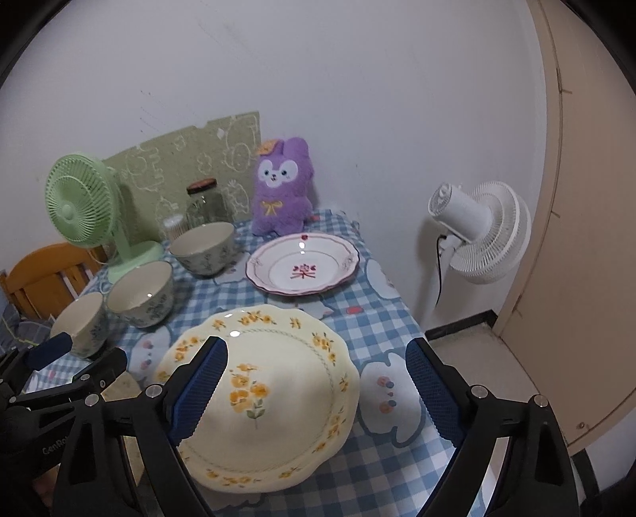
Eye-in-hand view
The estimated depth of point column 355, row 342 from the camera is 27.8 cm.
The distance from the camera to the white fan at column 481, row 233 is 49.7 cm.
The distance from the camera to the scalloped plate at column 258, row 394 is 22.3 cm.
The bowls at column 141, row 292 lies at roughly 33.0 cm from the camera.
